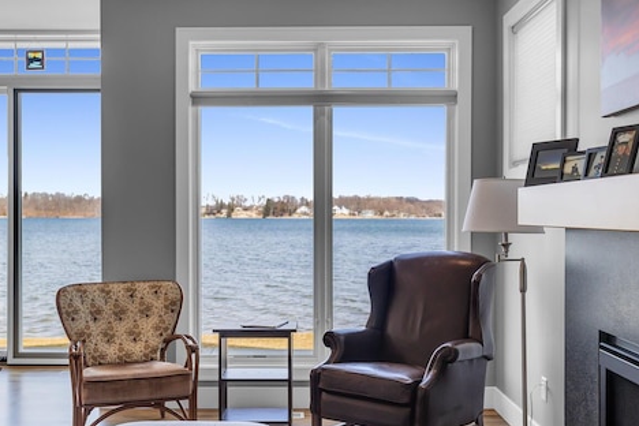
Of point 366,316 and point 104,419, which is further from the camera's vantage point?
point 366,316

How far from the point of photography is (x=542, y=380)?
3.60 metres

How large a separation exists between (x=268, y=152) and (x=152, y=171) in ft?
2.61

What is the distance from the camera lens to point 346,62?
469 cm

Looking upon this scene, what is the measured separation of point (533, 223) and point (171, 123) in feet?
8.87

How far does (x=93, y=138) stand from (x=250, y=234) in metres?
1.98

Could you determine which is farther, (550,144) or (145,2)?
(145,2)

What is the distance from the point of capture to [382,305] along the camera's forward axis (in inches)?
163

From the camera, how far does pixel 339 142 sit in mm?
4701

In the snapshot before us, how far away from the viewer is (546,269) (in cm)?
358

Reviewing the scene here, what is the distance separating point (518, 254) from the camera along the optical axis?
4116 millimetres

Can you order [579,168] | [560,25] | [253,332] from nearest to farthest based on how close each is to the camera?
[579,168], [560,25], [253,332]

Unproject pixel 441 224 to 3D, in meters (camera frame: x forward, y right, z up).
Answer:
(4.70, 0.84, -0.08)

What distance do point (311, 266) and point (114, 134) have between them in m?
1.60

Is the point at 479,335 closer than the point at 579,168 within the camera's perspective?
No

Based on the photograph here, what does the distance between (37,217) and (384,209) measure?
118 inches

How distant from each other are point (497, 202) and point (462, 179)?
1191 millimetres

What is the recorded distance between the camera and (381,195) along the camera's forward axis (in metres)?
4.72

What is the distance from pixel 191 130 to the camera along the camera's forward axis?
4.63m

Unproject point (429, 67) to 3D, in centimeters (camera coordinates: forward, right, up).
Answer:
(470, 75, 99)

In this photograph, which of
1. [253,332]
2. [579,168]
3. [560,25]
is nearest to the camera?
[579,168]

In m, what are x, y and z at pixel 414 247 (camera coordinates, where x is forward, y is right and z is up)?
(4.70, 0.65, -0.24)

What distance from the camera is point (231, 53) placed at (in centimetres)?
468
